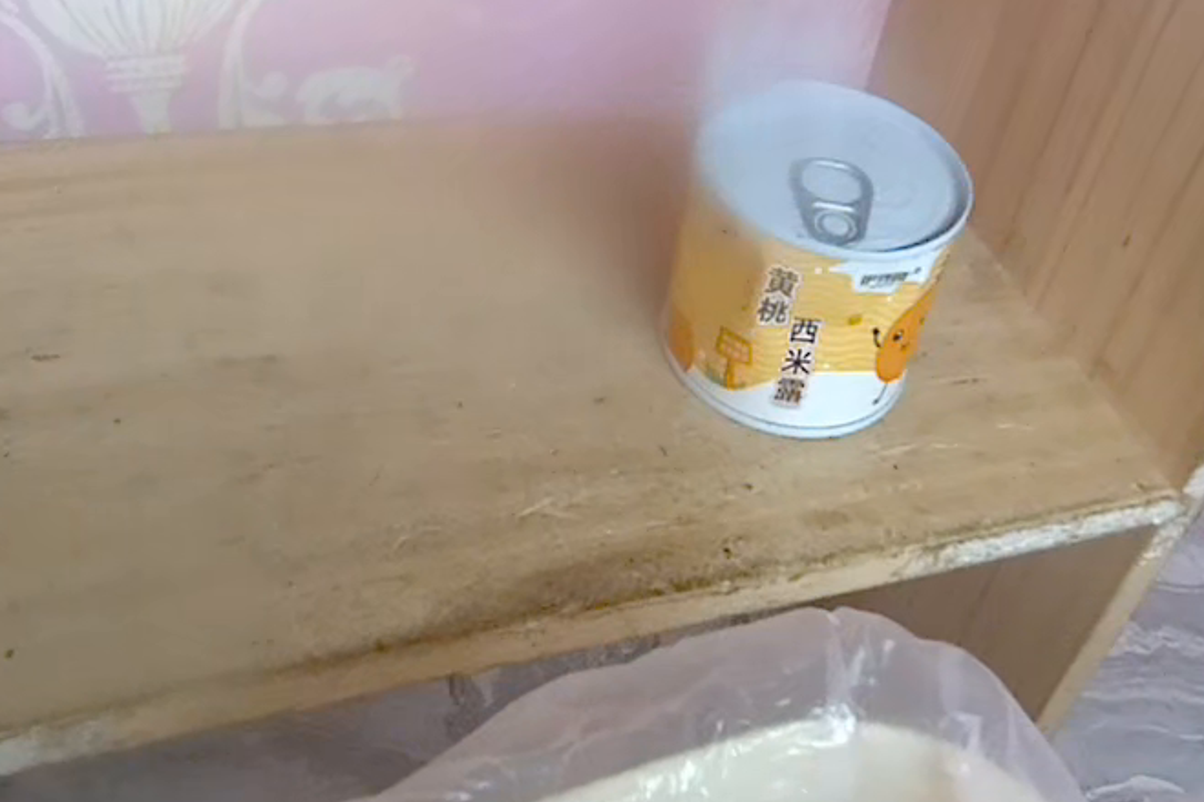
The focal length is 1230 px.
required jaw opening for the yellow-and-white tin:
6.8 cm
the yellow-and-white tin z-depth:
31.0 cm
